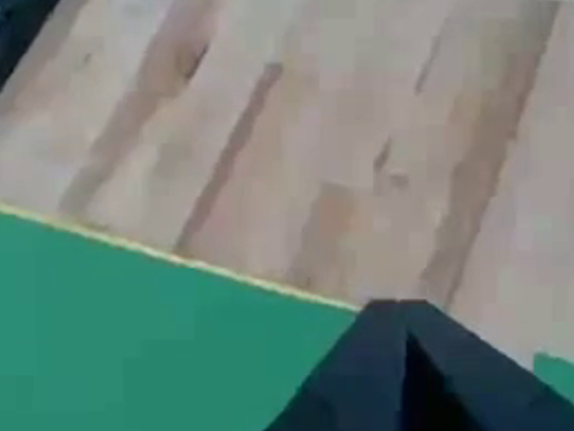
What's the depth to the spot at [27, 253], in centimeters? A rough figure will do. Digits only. 42
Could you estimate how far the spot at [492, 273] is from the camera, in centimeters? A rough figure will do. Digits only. 32
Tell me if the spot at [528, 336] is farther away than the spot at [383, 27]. no
